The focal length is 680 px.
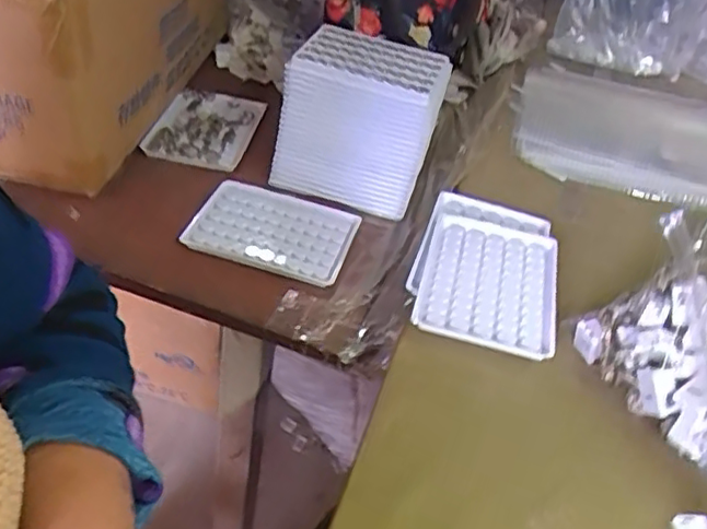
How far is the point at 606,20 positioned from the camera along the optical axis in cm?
85.2

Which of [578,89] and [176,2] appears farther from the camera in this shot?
[578,89]

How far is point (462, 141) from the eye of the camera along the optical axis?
0.68 m

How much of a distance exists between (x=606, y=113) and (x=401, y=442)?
49.7 cm

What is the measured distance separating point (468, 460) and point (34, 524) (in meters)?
0.23

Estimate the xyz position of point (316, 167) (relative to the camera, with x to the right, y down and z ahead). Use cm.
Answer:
(-3.2, -8.5, 60.4)

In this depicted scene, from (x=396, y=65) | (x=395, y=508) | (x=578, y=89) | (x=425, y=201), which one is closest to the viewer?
(x=395, y=508)

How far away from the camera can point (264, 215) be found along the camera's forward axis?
0.58m

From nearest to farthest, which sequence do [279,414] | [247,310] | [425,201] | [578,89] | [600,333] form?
[600,333] → [247,310] → [425,201] → [578,89] → [279,414]

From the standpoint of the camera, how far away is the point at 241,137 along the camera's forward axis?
0.68 metres

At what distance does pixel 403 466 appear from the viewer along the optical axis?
15.21 inches

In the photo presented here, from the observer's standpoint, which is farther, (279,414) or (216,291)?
(279,414)

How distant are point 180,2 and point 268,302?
33.1cm

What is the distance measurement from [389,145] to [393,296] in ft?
0.44

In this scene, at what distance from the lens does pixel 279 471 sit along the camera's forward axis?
1.24 meters

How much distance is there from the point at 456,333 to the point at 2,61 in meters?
0.39

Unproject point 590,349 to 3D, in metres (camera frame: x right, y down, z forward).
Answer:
(0.156, 0.056, 0.450)

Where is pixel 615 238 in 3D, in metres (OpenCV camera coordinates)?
(0.226, -0.022, 0.591)

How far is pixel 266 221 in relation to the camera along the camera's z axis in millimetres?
577

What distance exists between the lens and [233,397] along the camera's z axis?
2.236 ft

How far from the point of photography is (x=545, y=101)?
0.77 meters

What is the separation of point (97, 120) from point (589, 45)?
0.60m

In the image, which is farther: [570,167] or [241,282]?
[570,167]
